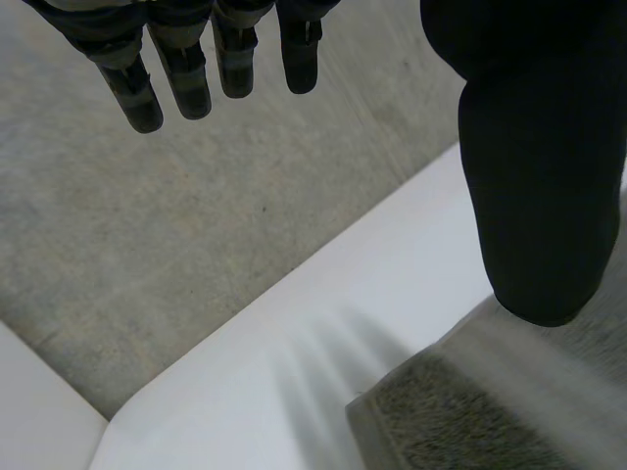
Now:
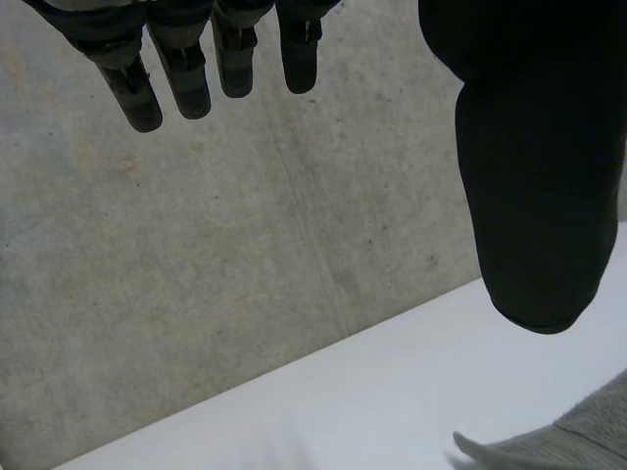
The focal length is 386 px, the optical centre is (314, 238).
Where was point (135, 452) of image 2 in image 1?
[215, 351]
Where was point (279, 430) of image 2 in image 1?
[369, 276]
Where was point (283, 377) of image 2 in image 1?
[350, 237]
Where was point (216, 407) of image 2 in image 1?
[286, 287]
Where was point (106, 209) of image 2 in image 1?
[88, 94]
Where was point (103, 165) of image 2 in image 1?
[64, 40]
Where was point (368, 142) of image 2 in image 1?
out of view
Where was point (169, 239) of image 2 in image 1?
[174, 113]
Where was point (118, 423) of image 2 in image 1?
[187, 333]
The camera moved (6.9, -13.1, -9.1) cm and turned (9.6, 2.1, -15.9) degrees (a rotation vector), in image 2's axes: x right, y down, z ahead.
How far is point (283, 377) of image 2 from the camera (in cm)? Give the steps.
In image 1: (350, 237)
Lens distortion: small
Corrected for the turn = (350, 237) rotated by (-9.6, -2.1, 15.9) degrees = (326, 309)
Disparity in y = 309 - 377 = -68 px
Pixels from centre = 309 - 238 = 71 px
Depth = (focal length * move down - pixels from centre * move ahead) / disparity = (386 * (-13.1) - 71 * (-9.1)) / (-68) = (-5056.6 - (-646.1)) / (-68) = -4410.5 / (-68) = 64.9 cm
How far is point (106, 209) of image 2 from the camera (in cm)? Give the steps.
In image 1: (88, 94)
Lens distortion: small
Corrected for the turn = (88, 94) rotated by (-9.6, -2.1, 15.9) degrees = (121, 106)
Disparity in y = 106 - 209 = -103 px
Pixels from centre = 106 - 238 = -132 px
Depth = (focal length * move down - pixels from centre * move ahead) / disparity = (386 * (-13.1) - (-132) * (-9.1)) / (-103) = (-5056.6 - 1201.2) / (-103) = -6257.8 / (-103) = 60.8 cm
